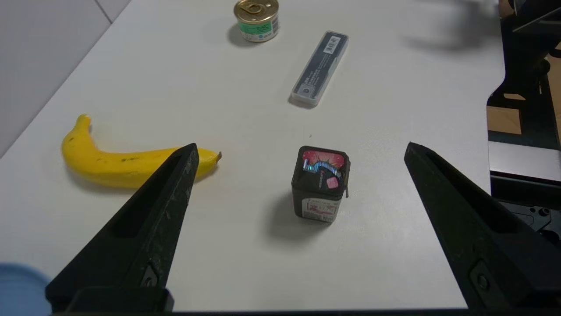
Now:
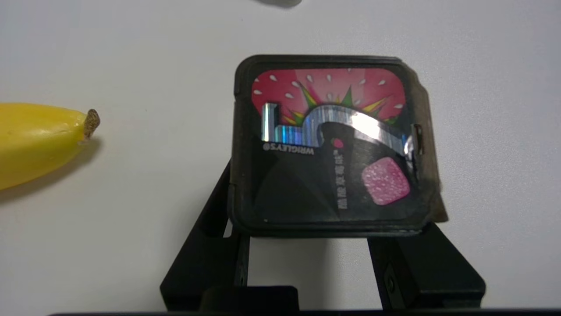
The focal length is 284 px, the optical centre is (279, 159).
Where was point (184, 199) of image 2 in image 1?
[253, 194]
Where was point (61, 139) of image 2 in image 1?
[207, 162]
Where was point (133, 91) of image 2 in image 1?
[234, 145]
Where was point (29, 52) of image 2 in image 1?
[191, 125]
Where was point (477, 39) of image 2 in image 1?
[411, 127]
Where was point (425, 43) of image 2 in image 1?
[381, 128]
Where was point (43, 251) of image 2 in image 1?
[191, 210]
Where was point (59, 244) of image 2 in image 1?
[197, 208]
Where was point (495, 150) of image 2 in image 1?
[413, 184]
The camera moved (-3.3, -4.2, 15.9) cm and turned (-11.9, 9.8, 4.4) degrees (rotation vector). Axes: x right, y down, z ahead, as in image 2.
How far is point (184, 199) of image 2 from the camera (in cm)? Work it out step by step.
Same point in image 1: (253, 194)
Lens distortion: small
Corrected for the turn = (253, 194) rotated by (11.9, -9.8, -4.4) degrees = (203, 139)
Shift in y = 139 − 199 = -60 px
Pixels from centre = 139 − 159 = -20 px
Depth = (focal length × move down − pixels from centre × move ahead) / shift = (284 × (-4.2) − (-20) × 15.9) / (-60) = (-1192.8 − (-318)) / (-60) = -874.8 / (-60) = 14.6 cm
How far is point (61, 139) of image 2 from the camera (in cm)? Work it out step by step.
Same point in image 1: (207, 162)
Lens distortion: small
Corrected for the turn = (207, 162) rotated by (11.9, -9.8, -4.4) degrees = (149, 109)
Shift in x = 149 − 61 = 88 px
Pixels from centre = 149 − 279 = -130 px
Depth = (focal length × move right − pixels from centre × move ahead) / shift = (284 × (-3.3) − (-130) × 15.9) / 88 = (-937.2 − (-2067)) / 88 = 1129.8 / 88 = 12.8 cm
